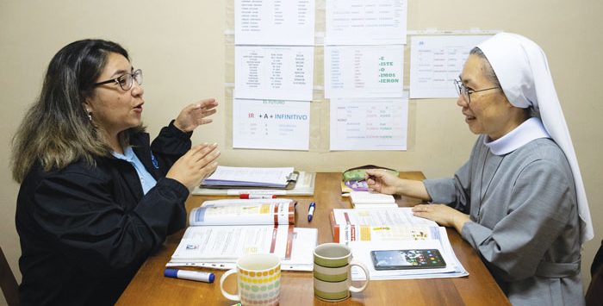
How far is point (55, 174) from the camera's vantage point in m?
1.20

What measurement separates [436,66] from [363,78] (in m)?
0.31

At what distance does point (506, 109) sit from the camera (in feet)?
4.53

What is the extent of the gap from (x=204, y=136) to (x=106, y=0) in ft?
2.33

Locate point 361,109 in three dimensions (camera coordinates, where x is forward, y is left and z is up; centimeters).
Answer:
(205, -26, 19)

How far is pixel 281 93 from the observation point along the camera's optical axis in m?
2.05

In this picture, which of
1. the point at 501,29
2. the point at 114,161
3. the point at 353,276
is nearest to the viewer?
the point at 353,276

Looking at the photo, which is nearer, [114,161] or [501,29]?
[114,161]

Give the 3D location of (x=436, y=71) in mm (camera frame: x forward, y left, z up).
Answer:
(2002, -572, 343)

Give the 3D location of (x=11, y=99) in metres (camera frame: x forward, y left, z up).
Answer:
(2.14, 1.32, 0.24)

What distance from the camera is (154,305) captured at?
1.02 metres

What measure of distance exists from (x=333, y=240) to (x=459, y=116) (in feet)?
3.30

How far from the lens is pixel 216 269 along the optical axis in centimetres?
117

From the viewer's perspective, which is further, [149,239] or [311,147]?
[311,147]

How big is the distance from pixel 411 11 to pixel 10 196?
6.64 ft

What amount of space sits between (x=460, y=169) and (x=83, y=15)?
1689 millimetres

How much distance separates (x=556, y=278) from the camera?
128 cm

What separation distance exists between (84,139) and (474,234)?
3.63 ft

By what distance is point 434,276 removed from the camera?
44.1 inches

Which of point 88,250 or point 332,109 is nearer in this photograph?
point 88,250

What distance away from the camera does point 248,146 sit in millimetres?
2123

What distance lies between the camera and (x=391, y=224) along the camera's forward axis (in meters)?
1.40

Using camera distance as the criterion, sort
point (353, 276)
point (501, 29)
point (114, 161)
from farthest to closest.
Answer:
1. point (501, 29)
2. point (114, 161)
3. point (353, 276)
